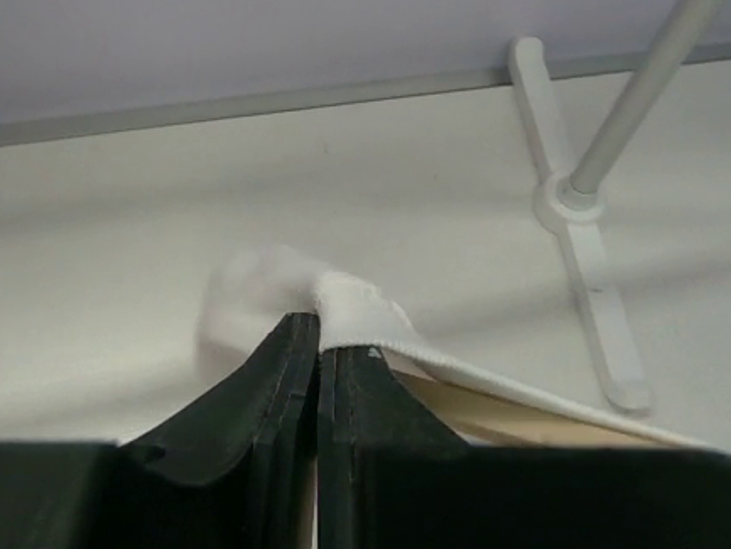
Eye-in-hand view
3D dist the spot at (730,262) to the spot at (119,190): 0.54 meters.
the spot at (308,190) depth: 0.57 meters.
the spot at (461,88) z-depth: 0.66 meters.
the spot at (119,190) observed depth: 0.55 meters.
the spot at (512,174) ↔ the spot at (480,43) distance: 0.14 meters.
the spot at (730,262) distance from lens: 0.60 meters.
